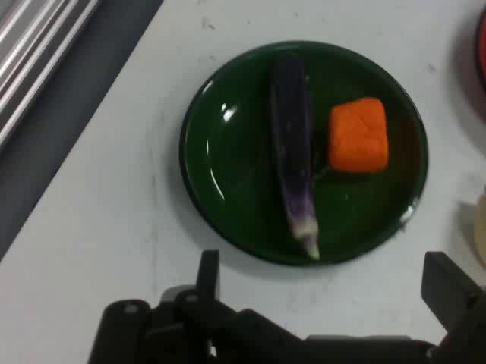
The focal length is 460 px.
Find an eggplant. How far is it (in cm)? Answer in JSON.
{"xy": [294, 152], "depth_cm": 39.6}
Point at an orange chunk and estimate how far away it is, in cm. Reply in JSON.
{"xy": [358, 134], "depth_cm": 39.2}
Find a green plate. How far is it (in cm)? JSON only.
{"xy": [221, 183], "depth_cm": 42.7}
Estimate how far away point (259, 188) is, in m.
0.425
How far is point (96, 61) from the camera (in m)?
0.491
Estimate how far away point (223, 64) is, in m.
0.480
